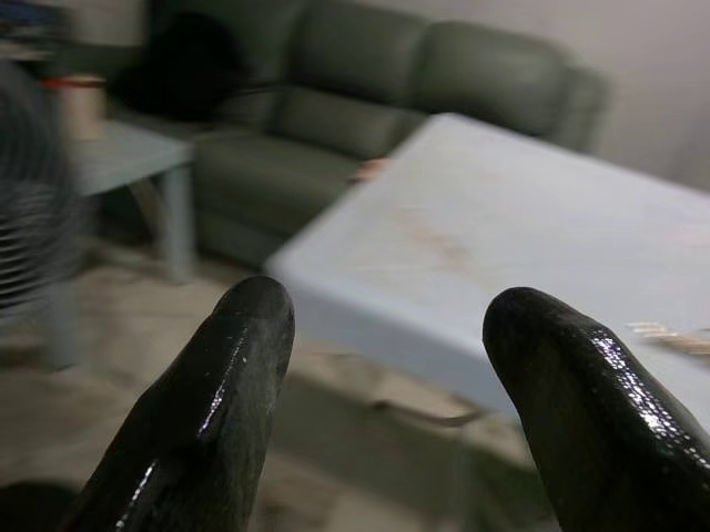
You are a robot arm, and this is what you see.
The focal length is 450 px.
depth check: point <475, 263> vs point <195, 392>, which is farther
point <475, 263>
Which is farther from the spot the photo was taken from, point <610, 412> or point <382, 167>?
point <382, 167>
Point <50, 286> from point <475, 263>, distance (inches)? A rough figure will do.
16 in
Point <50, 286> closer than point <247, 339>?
no
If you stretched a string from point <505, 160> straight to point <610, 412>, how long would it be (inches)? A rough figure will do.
30 in
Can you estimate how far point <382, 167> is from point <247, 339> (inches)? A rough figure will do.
20 in
